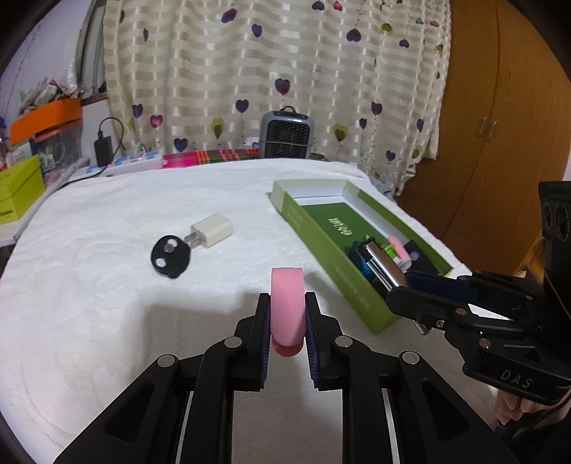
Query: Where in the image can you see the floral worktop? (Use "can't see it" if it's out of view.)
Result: can't see it
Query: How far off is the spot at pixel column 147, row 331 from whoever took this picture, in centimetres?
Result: Its depth is about 14.6 centimetres.
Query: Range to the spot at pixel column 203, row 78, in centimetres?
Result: Roughly 50.4 centimetres from the viewpoint.
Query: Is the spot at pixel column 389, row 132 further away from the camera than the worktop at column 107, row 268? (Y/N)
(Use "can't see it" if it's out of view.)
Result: Y
